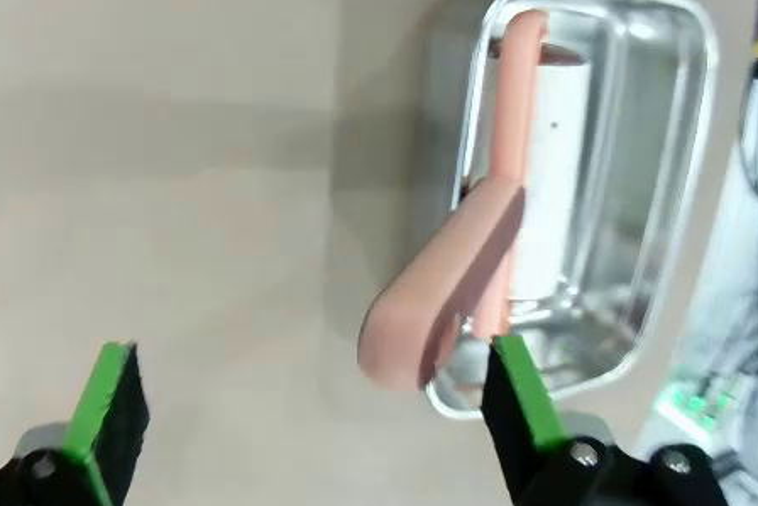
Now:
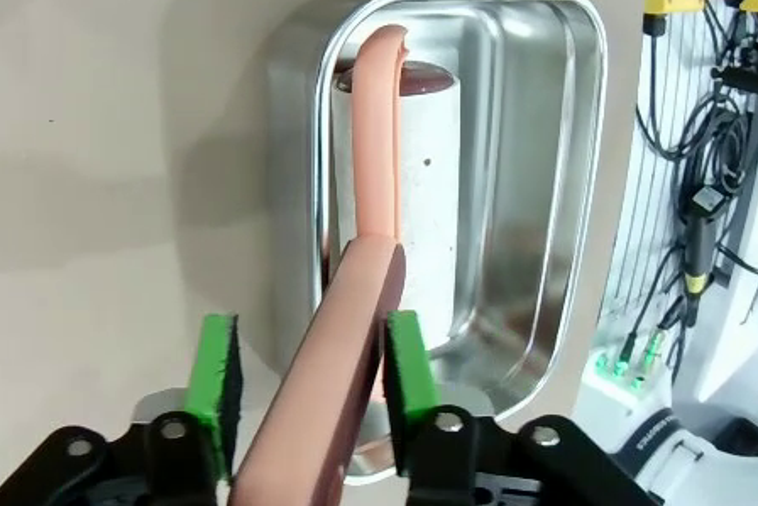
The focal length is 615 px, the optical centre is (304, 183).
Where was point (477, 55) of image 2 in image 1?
[605, 54]
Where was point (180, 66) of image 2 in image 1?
[358, 19]
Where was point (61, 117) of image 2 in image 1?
[254, 44]
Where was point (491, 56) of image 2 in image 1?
[616, 57]
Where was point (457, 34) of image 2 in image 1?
[590, 32]
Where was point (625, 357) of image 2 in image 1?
[700, 394]
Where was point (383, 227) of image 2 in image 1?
[511, 169]
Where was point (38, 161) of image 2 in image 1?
[228, 78]
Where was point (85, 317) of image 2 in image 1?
[240, 224]
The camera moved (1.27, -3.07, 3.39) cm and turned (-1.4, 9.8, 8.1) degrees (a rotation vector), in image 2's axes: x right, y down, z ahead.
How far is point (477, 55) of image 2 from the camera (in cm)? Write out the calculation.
Same point in image 1: (605, 54)
Lens distortion: too large to triangulate
Estimated depth ≈ 25.1 cm
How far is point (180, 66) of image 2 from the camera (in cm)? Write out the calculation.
Same point in image 1: (358, 19)
Lens distortion: small
With the camera's turn undone = (358, 19) rotated by (1.4, -9.8, -8.1) degrees = (228, 4)
Parallax in y = 4 - 66 = -62 px
Pixels from centre = 4 - 183 = -179 px
Depth = (focal length × move down - pixels from centre × move ahead) / parallax = (615 × (-3.07) - (-179) × 3.39) / (-62) = (-1888.05 - (-606.81)) / (-62) = -1281.24 / (-62) = 20.7 cm
